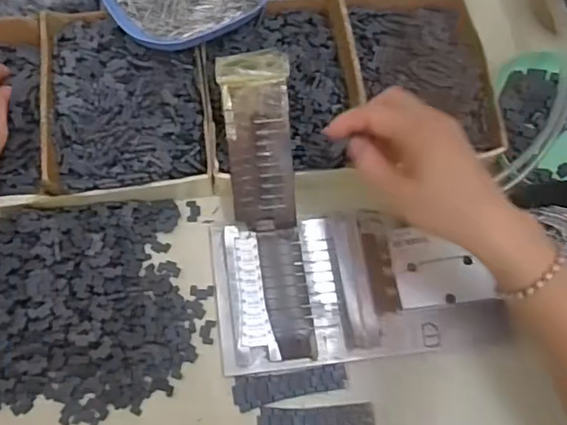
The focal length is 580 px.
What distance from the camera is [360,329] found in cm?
43.3

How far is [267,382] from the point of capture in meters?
0.438

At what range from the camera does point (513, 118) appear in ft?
1.725

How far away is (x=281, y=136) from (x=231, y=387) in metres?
0.193

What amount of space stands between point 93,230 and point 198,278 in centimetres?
9.1

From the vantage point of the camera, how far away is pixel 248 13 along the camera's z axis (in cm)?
47.8

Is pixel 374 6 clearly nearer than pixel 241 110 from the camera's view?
No

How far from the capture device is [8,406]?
41.9cm

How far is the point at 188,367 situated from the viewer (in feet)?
1.442

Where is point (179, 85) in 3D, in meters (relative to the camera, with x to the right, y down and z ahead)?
(-0.087, -0.106, 0.477)

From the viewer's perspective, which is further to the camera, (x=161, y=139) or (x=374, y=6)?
(x=374, y=6)

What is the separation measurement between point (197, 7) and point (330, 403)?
33.9 centimetres

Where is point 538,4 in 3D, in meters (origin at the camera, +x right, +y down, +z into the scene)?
(0.243, -0.199, 0.554)

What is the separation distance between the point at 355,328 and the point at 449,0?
30.7 cm

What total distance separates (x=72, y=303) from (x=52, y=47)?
0.207 meters

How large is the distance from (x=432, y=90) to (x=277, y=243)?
18.7 cm

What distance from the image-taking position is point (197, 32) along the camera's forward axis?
47.3cm

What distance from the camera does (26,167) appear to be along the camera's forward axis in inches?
17.67

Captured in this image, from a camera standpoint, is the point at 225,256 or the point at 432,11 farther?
the point at 432,11

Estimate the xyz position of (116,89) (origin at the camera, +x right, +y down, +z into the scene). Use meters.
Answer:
(-0.136, -0.101, 0.464)

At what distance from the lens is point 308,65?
494 millimetres
